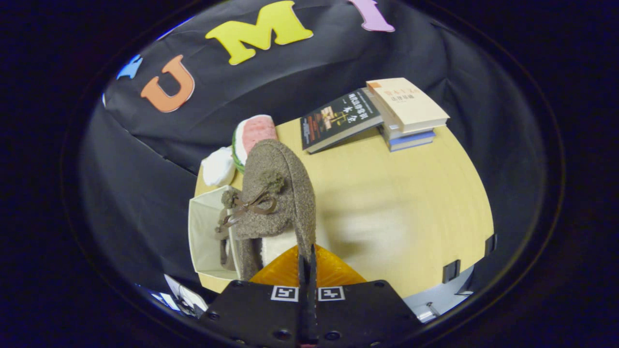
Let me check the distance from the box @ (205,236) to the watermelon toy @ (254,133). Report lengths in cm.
Roughly 42.5 cm.
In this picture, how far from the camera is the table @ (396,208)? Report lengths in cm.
That's 35.6 cm.
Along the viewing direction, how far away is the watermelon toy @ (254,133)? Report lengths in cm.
Looks like 47.4 cm.
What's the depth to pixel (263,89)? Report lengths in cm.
Its depth is about 55.8 cm.
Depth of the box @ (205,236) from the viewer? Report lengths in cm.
37.0 cm.
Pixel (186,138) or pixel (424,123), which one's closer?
Pixel (424,123), I think.
